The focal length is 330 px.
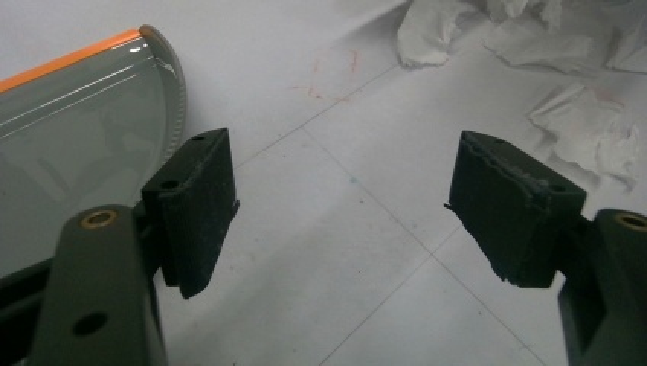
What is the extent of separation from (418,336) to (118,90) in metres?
0.198

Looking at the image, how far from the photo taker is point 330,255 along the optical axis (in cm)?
14.6

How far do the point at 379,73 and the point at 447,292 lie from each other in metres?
0.130

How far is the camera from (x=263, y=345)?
12.8 cm

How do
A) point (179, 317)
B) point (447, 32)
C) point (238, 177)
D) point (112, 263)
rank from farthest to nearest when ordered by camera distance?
1. point (447, 32)
2. point (238, 177)
3. point (179, 317)
4. point (112, 263)

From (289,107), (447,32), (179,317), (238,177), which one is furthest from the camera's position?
(447,32)

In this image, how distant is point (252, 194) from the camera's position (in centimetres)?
15.9

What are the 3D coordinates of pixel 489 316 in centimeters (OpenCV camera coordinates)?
(6.8, 5.5, 13.6)

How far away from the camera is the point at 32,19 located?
213 millimetres

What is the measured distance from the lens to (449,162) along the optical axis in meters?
0.172

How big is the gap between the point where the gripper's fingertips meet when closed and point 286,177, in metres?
0.061

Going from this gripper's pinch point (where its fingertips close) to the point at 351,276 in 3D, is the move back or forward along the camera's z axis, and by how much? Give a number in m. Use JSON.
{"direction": "forward", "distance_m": 0.034}

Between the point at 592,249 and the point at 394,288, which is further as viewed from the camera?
the point at 394,288

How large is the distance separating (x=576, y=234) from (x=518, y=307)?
0.080 meters

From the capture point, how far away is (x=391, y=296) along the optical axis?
13.9 cm

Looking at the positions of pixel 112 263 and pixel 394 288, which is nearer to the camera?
pixel 112 263

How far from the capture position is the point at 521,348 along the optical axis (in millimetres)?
130

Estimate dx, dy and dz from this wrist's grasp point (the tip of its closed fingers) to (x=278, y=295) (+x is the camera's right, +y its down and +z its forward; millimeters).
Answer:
(-23, 51, 30)

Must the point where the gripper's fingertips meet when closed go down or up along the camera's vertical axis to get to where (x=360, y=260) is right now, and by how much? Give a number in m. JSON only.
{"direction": "down", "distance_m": 0.038}

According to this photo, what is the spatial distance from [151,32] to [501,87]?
8.16 inches

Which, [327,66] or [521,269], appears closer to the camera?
[521,269]

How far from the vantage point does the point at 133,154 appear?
0.165 meters

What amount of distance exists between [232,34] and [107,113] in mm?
91

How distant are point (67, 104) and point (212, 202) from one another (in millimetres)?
147

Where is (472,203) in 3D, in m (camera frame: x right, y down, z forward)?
(0.044, 0.006, 0.098)

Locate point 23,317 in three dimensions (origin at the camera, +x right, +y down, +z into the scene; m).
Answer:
(-0.055, 0.025, 0.061)

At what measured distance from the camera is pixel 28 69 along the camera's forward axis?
0.629 feet
